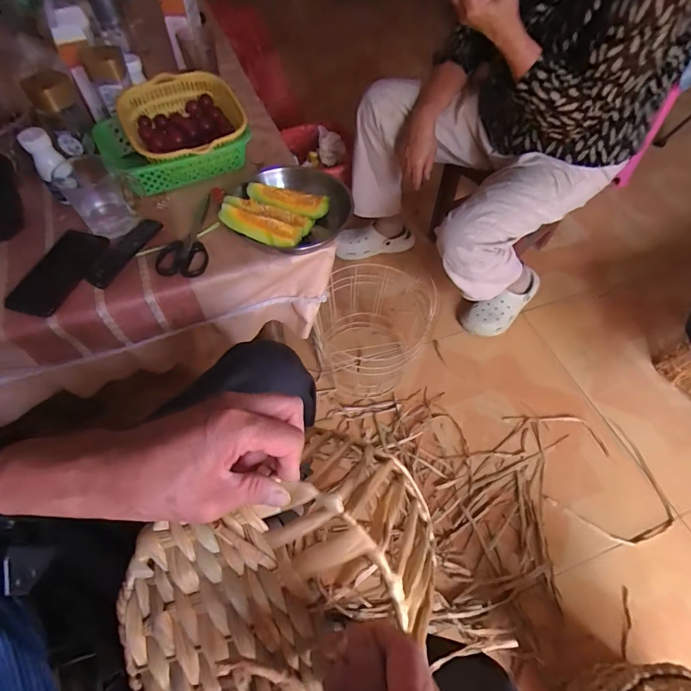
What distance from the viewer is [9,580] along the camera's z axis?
234 mm

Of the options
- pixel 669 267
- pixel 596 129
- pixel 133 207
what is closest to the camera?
pixel 133 207

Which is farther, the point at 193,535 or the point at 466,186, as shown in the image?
the point at 466,186

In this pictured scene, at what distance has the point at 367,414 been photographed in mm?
940

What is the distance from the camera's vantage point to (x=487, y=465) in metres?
0.876

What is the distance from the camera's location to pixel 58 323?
1.807 feet

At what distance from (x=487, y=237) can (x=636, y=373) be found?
608 millimetres

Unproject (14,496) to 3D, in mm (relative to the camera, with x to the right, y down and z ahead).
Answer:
(-202, 93, 232)

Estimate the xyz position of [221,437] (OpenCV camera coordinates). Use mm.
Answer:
(-79, 59, 244)

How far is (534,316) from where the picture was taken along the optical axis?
1.118 metres

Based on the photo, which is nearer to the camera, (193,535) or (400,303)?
(193,535)

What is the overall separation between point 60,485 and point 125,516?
42mm

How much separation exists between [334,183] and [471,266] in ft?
1.141

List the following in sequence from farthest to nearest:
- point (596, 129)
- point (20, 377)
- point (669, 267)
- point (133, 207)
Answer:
point (669, 267) → point (596, 129) → point (133, 207) → point (20, 377)

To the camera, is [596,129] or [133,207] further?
[596,129]

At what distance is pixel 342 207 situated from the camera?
2.101 ft

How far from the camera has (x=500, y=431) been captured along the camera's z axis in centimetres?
92.8

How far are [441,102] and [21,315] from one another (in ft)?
2.952

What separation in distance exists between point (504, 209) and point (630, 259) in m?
0.744

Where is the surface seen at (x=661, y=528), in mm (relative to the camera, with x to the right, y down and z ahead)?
(665, 387, 817)

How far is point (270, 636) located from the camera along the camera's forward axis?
27.4 cm

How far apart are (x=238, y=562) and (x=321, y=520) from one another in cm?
7.4

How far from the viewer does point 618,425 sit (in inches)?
37.42
